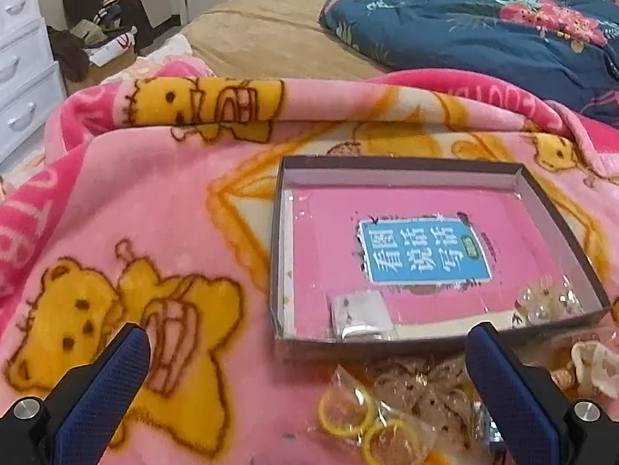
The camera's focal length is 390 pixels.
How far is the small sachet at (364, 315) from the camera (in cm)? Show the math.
True size ≈ 4.3 cm
Edges: (331, 320), (388, 312)
Size in the image = √((388 − 331)² + (320 − 312)²) = 58 px
Depth = focal length × true size / size in the image = 390 × 4.3 / 58 = 28.9 cm
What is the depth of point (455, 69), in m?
0.610
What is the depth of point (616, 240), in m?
0.375
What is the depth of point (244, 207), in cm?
40.6
